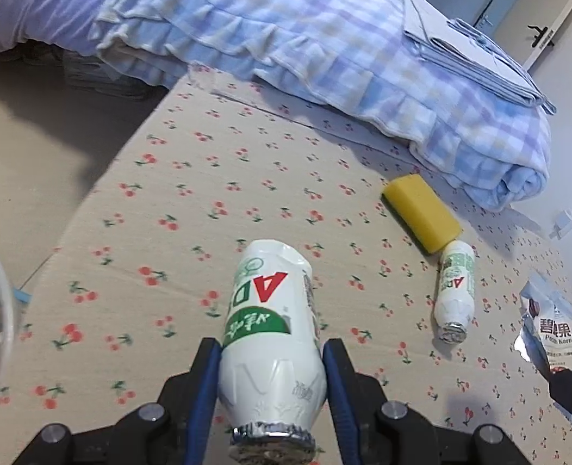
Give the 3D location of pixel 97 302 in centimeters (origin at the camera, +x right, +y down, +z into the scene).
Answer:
(-11.0, 3.9, 17.1)

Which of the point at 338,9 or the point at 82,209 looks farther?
the point at 338,9

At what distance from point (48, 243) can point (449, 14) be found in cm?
407.4

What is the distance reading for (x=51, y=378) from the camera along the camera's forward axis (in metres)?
0.132

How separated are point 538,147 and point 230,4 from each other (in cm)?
43.4

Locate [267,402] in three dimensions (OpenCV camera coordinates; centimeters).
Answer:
(-0.5, 4.7, 8.5)

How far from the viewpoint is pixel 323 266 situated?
0.849 feet

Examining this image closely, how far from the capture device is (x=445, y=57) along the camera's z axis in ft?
1.144

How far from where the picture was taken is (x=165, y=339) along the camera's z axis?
175 millimetres

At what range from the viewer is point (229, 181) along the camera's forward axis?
0.905ft

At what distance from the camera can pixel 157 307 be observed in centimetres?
18.5

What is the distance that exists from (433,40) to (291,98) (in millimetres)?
197

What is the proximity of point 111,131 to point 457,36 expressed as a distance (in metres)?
0.736

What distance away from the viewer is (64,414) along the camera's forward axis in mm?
124

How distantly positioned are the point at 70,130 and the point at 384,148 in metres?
0.694

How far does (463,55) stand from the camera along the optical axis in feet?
1.097

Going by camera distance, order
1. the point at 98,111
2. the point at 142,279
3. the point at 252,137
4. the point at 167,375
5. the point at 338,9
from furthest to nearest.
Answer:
1. the point at 98,111
2. the point at 338,9
3. the point at 252,137
4. the point at 142,279
5. the point at 167,375

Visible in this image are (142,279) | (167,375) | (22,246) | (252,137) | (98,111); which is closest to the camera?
(167,375)

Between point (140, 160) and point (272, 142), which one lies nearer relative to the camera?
point (140, 160)

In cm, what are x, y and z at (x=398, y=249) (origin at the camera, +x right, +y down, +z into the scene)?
(10.9, 1.5, 31.3)

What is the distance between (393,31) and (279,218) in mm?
293

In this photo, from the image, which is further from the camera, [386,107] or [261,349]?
[386,107]

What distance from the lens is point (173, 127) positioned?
293 millimetres
